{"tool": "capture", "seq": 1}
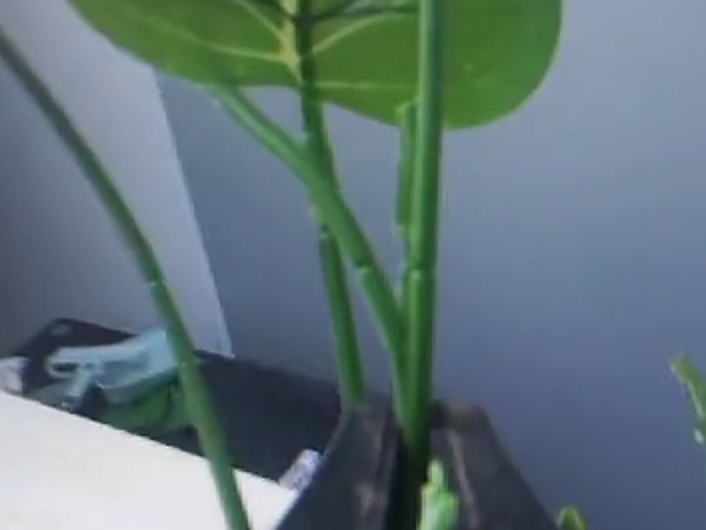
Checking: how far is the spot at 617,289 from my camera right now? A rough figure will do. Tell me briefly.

Maybe 78 cm.

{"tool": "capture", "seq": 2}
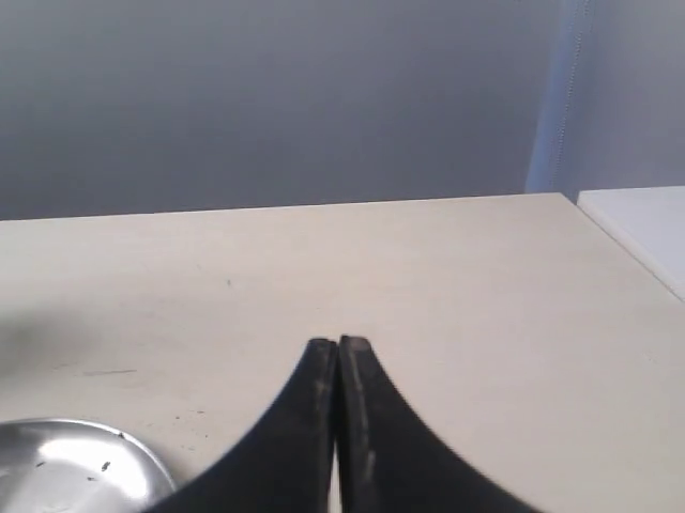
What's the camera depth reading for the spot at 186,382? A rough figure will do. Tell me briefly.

Close to 44 cm.

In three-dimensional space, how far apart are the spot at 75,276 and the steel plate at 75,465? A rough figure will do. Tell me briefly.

They're about 26 cm apart.

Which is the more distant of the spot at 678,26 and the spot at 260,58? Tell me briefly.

Probably the spot at 260,58.

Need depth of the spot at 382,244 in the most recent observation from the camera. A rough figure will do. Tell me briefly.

Around 63 cm.

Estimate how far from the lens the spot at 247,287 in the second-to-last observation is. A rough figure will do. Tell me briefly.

I'd estimate 116 cm.

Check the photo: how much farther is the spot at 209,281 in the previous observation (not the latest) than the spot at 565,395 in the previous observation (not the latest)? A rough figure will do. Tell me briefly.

My estimate is 32 cm.

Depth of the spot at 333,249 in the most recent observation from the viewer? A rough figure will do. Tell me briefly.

62 cm or so.

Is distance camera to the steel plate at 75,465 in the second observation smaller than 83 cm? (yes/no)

Yes.

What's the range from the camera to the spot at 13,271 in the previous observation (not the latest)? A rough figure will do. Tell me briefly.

Its depth is about 155 cm.

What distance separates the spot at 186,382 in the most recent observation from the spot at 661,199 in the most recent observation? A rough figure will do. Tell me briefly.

64 cm or so.

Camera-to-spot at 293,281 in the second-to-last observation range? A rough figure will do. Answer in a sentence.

The camera is 110 cm from the spot at 293,281 in the second-to-last observation.

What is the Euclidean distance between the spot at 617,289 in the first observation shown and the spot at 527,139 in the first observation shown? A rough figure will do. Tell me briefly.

Best guess: 14 cm.

